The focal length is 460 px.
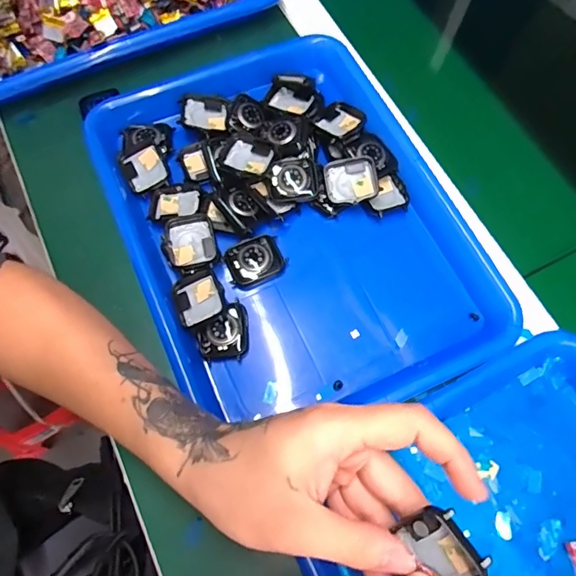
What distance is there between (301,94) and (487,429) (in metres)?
0.316

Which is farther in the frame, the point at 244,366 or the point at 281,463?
the point at 244,366

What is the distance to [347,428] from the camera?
21.1cm

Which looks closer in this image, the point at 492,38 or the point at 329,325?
the point at 329,325

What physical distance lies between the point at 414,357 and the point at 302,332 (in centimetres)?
8.7

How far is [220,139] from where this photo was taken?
398 mm

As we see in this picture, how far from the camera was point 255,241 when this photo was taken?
0.375 metres

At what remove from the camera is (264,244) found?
1.221 feet

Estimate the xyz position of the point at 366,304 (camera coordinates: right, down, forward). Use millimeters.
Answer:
(63, 13, 367)

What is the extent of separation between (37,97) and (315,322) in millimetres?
341

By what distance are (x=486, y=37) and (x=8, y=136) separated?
4.802 feet

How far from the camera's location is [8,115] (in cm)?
43.3

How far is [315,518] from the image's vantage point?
0.209m

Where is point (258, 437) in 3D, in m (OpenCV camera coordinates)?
(-0.015, 0.073, 0.224)

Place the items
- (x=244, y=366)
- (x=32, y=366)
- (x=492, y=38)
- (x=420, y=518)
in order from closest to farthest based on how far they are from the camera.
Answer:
(x=420, y=518), (x=32, y=366), (x=244, y=366), (x=492, y=38)

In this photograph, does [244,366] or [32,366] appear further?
[244,366]

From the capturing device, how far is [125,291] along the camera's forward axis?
54.6cm

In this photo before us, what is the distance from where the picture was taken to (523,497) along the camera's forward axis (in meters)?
0.312

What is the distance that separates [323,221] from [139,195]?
159mm

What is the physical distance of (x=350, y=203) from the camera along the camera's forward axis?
37.9cm

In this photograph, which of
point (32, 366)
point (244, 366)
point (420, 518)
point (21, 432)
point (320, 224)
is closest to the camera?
point (420, 518)

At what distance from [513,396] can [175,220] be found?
0.949 feet

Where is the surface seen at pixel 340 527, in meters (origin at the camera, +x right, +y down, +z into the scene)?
(0.024, 0.109, 0.210)
